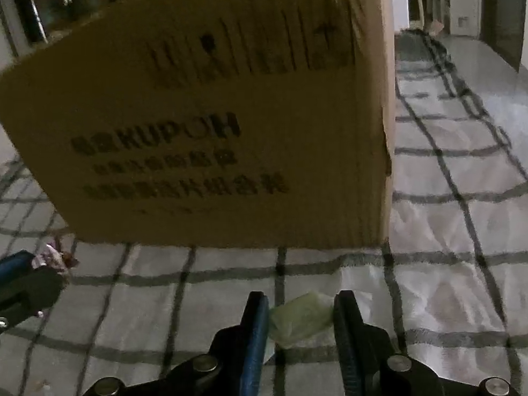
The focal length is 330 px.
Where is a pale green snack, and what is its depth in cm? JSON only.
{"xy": [306, 315], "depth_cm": 11.5}
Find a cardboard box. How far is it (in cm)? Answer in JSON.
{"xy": [222, 107], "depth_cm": 12.6}
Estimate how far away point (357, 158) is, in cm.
13.8
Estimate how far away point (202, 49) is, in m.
0.108
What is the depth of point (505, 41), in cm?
224.4
